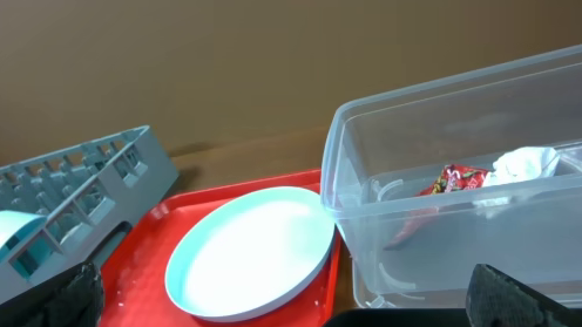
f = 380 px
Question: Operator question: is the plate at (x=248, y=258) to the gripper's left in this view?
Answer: yes

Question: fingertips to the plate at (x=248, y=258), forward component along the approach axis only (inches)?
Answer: 9.4 in

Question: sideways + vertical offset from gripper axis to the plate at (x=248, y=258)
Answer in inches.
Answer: left: 1.6 in, then down: 8.0 in

